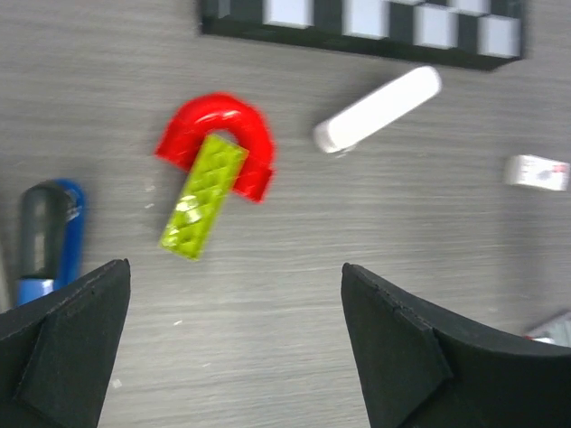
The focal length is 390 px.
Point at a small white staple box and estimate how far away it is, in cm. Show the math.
Pixel: (535, 172)
Edge pixels: (535, 188), (539, 158)
Apparent span = sqrt((539 - 535)^2 + (188 - 158)^2) = 30 px
Physical span ≈ 3.1 cm
Depth = focal length * physical span / apparent span = 390 * 3.1 / 30 = 40.3 cm
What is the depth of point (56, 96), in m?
0.307
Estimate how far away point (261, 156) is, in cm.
32.7
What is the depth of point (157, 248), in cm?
32.7
